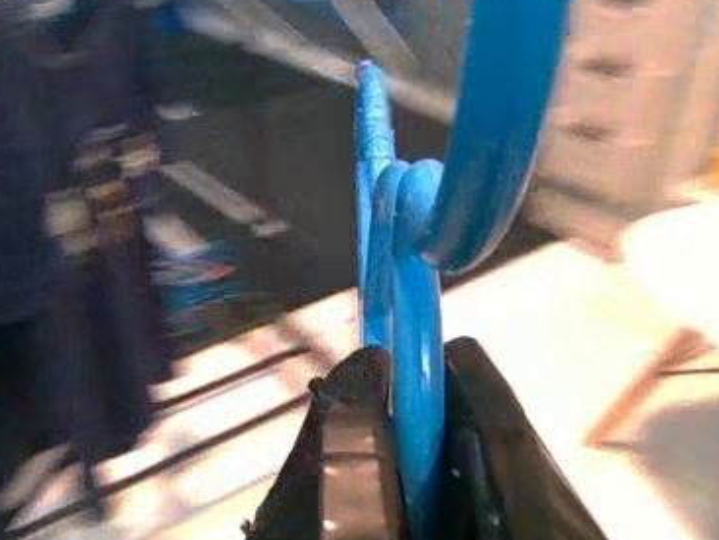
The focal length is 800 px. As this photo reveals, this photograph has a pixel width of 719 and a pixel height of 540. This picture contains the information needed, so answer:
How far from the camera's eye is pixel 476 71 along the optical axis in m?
0.066

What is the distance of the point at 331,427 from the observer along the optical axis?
0.075 metres

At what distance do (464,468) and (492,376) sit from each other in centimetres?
1.3

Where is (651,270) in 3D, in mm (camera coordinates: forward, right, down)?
(947, 339, 0)

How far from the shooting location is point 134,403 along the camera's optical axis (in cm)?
82.2

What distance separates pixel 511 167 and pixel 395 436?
0.095ft

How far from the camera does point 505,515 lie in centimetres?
6.9

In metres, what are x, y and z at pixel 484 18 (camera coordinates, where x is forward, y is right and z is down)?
(0.064, 0.010, -0.020)

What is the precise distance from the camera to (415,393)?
0.081 meters

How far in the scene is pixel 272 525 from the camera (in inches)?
2.75

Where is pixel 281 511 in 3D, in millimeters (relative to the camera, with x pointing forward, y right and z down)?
(70, -7, 22)

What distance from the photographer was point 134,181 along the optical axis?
2.545 feet

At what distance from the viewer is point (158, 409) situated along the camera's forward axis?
0.873 m

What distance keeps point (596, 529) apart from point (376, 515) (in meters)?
0.020

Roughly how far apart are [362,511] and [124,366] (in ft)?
2.499

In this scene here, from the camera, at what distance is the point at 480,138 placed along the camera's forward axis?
0.220 ft
